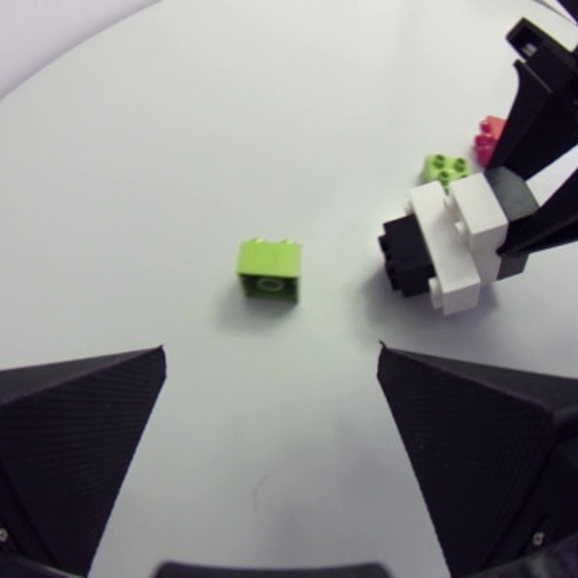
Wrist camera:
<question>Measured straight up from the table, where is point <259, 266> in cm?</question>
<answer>3.1 cm</answer>
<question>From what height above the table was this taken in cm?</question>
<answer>18.9 cm</answer>
